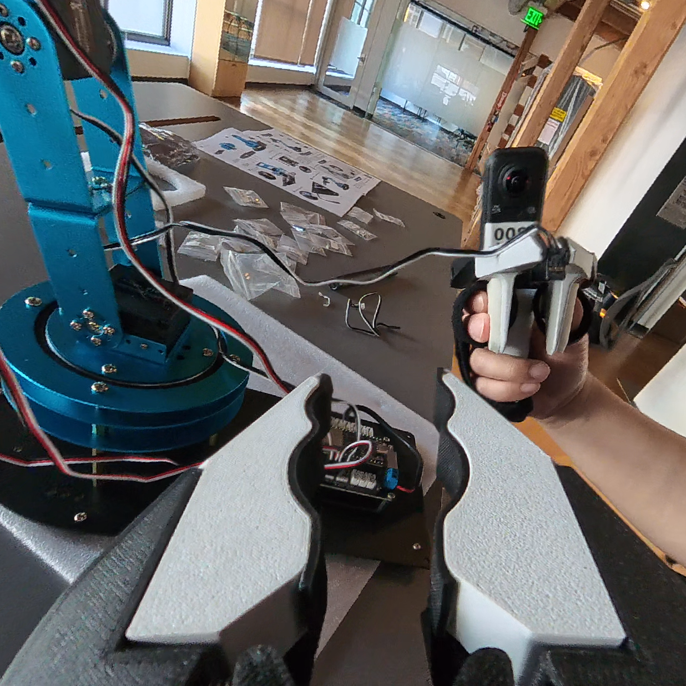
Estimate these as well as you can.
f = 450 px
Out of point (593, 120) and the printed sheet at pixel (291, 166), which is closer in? The printed sheet at pixel (291, 166) is closer to the camera.
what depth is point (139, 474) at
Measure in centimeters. 26cm or so.
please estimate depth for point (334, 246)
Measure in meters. Somewhere near 0.70m.
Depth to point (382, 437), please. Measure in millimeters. 358mm from the camera.
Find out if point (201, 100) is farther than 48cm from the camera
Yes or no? yes
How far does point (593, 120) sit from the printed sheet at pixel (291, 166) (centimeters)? About 239cm apart.
